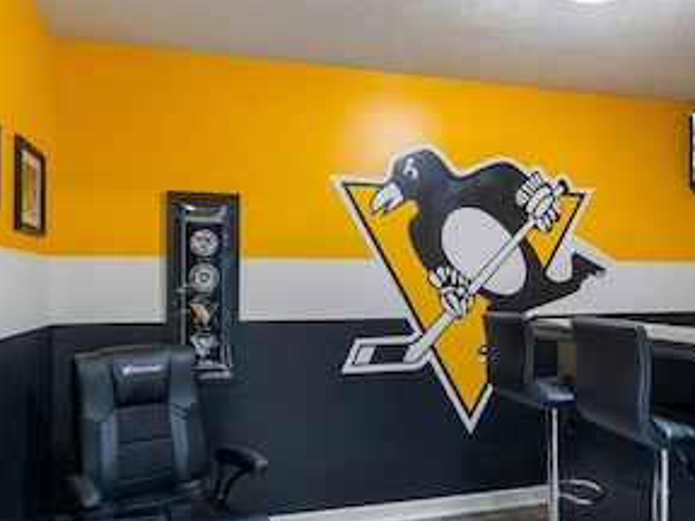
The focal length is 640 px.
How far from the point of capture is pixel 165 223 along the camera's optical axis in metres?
3.62

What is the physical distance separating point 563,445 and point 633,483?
0.61 metres

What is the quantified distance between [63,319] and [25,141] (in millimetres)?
1024

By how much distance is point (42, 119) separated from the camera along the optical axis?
3.27 meters

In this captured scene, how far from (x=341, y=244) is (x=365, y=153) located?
570 mm

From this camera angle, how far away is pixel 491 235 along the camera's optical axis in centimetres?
398

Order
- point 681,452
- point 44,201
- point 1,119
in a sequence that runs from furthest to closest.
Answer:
point 44,201 > point 1,119 > point 681,452

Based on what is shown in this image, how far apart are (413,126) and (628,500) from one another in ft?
7.90

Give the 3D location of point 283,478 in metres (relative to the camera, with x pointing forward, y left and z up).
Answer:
(3.65, 0.34, -1.25)

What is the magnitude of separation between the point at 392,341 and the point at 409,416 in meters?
0.47

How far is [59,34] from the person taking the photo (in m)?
3.51

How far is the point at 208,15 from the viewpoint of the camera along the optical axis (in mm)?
3140

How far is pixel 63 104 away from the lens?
3561mm

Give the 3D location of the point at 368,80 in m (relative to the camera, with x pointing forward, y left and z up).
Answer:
(3.86, -0.15, 1.07)

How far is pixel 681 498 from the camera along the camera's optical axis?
7.69ft

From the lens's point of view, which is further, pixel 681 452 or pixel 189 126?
pixel 189 126

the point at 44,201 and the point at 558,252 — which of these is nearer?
the point at 44,201

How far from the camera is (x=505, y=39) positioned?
10.7ft

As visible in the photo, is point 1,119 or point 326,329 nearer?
point 1,119

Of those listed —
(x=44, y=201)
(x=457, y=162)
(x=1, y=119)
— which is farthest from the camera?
(x=457, y=162)

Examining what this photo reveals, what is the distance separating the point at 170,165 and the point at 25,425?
1.50 m

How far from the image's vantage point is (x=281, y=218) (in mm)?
3746

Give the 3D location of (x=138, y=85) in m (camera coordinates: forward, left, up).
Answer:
(3.61, 1.09, 0.93)
